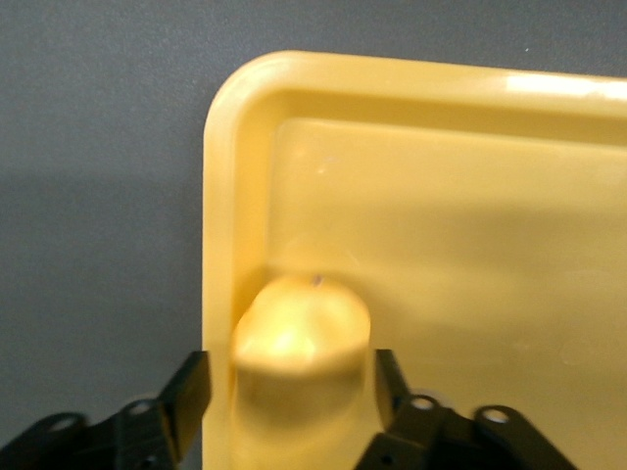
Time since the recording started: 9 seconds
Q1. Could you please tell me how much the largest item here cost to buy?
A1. I'm sorry, but I can't tell its price from the photo.

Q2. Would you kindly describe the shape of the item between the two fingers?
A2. It has a smooth, rounded shape with a domed top end.

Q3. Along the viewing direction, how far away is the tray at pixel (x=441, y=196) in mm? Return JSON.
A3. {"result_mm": 184}

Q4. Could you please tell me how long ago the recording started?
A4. The recording started 9 seconds ago.

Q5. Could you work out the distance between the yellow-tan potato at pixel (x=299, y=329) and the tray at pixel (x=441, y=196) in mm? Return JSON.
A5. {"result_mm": 93}

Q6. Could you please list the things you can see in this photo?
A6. I can see a yellow tray, a smooth yellow object in it, two black gripper fingers and a dark grey surface.

